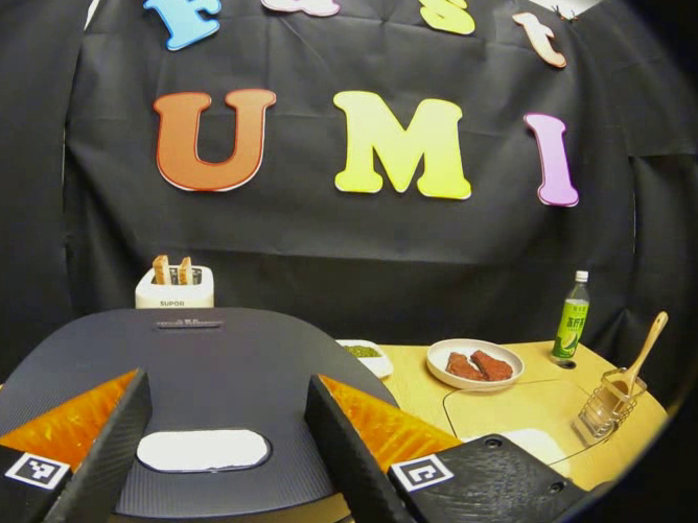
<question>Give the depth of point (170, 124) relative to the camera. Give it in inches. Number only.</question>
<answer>25.4</answer>
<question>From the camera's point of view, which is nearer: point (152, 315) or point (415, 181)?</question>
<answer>point (152, 315)</answer>
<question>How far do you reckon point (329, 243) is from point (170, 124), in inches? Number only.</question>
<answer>19.6</answer>
